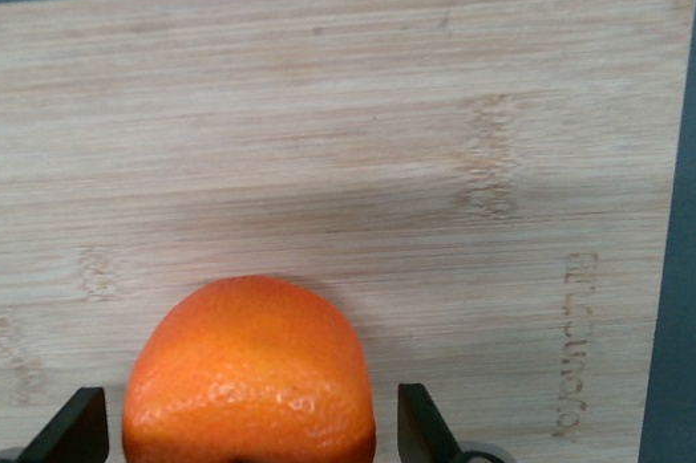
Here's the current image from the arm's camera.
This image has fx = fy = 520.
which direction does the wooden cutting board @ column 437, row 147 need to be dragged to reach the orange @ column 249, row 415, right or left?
Left
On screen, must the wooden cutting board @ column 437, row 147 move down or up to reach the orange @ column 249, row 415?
Down
